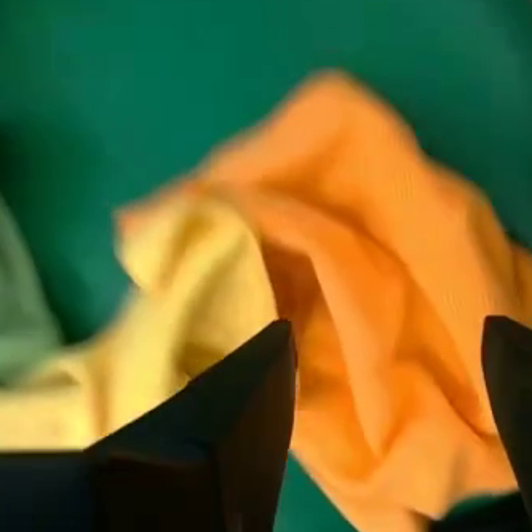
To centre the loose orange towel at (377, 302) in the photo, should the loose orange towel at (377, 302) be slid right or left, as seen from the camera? left
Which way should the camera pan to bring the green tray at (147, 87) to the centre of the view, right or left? left
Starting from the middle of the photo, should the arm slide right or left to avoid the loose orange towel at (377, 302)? left
